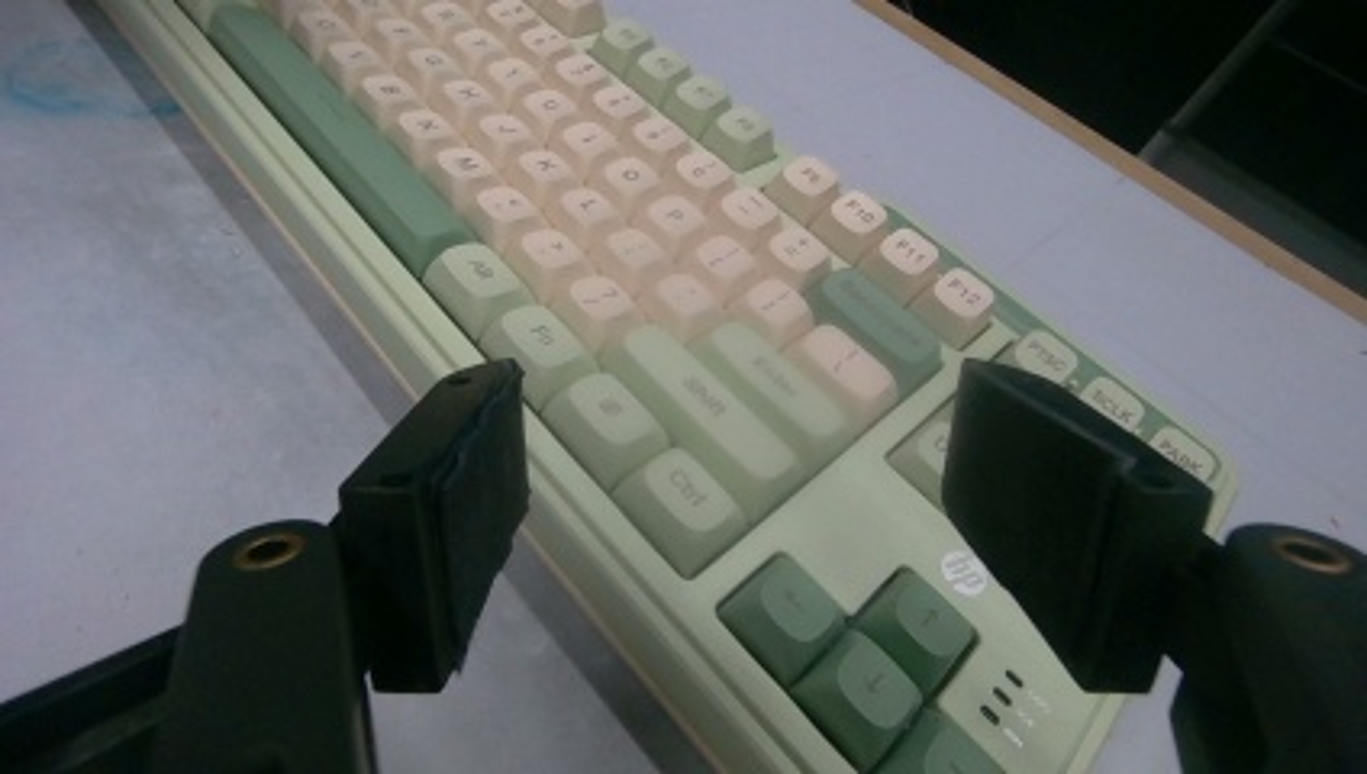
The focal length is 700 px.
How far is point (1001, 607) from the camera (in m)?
0.145
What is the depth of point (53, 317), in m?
0.157
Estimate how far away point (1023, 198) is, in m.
0.324
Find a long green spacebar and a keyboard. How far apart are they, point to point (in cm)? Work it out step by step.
Long green spacebar: at (411, 217), depth ≈ 16.7 cm
Keyboard: at (549, 208), depth ≈ 18.5 cm
Gap in the image plane ≈ 3.1 cm
Depth gap = 18.5 − 16.7 = 1.8 cm
Straight-line distance = √(gap in the image plane² + depth gap²) = √(3.1² + 1.8²) = 3.6 cm
